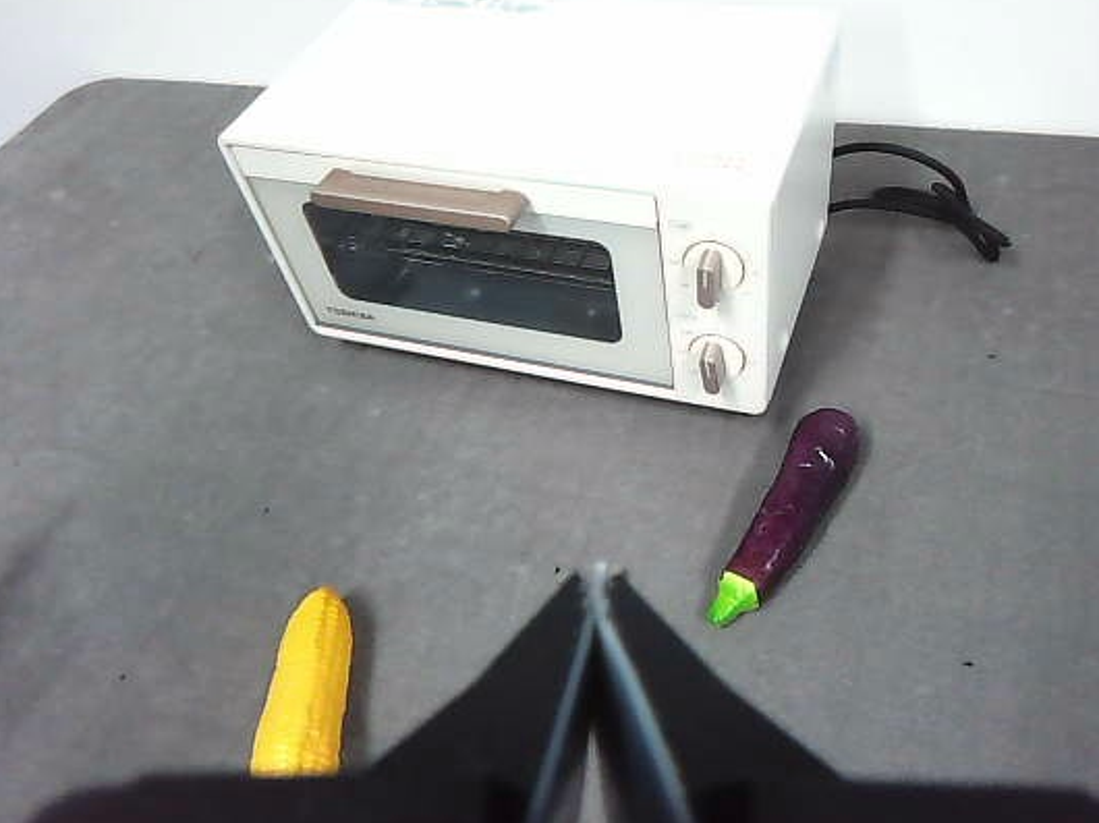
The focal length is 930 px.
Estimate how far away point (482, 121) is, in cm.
57.1
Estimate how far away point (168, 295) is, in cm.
81.8
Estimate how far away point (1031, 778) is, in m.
0.48
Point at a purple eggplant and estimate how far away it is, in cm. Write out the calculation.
Location: (815, 469)
Endpoints: (759, 508), (811, 534)
Apparent size = √((811 - 759)² + (534 - 508)²) = 58 px
Actual size ≈ 3.5 cm
Depth = focal length × actual size / apparent size = 930 × 3.5 / 58 = 56.1 cm
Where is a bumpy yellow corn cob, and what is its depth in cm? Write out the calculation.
Location: (299, 736)
Endpoints: (272, 679), (346, 687)
Apparent size = √((346 - 272)² + (687 - 679)²) = 74 px
Actual size ≈ 4.1 cm
Depth = focal length × actual size / apparent size = 930 × 4.1 / 74 = 51.5 cm
